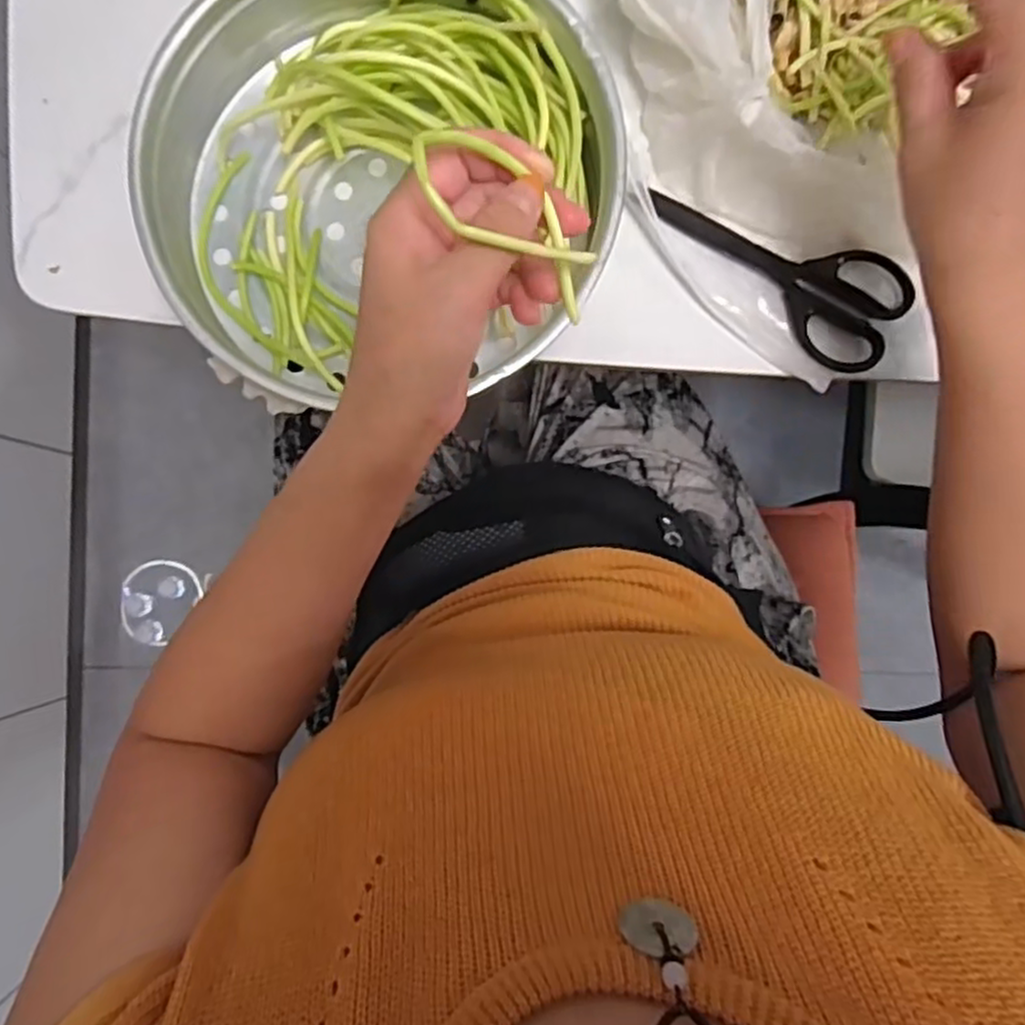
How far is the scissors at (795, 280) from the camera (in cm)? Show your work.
Edges: (655, 215), (914, 287)
Real size across the view ≈ 15.8 cm
Apparent size = sqrt((914 - 655)^2 + (287 - 215)^2) = 269 px
Focal length ≈ 720 px
Depth = focal length * real size / apparent size = 720 * 15.8 / 269 = 42.3 cm
